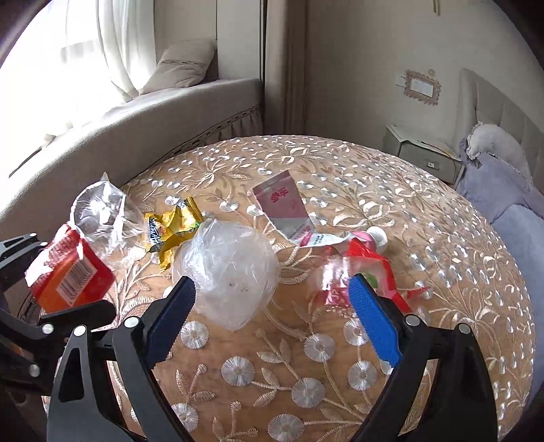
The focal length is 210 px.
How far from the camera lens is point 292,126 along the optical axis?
1002 mm

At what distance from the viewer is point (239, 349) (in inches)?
5.47

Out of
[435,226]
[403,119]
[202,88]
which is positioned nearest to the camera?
[435,226]

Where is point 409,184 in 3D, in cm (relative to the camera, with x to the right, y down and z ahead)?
(25.9, -7.3, 32.7)

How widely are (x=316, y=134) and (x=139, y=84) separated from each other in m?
1.241

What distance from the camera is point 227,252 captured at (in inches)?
5.85

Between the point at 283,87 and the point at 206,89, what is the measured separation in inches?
16.28

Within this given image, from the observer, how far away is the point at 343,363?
0.418 feet

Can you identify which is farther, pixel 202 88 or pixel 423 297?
pixel 202 88

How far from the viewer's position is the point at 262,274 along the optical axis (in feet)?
0.489

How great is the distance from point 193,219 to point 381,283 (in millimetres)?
178

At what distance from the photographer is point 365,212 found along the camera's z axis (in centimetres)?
26.3

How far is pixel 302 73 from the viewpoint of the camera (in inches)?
36.23

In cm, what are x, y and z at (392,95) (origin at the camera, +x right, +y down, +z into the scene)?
(79.0, -83.5, 100.6)

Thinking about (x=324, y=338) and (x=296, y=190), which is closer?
(x=324, y=338)

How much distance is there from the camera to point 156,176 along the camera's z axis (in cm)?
33.1

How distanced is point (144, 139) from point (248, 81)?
631 mm

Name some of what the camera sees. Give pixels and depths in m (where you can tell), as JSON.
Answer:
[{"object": "crumpled clear plastic bag", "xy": [227, 269]}, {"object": "red wrapper", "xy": [368, 262], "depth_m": 0.136}, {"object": "pink-and-white sachet", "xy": [283, 204], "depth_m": 0.210}, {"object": "yellow wrapper", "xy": [171, 230]}]
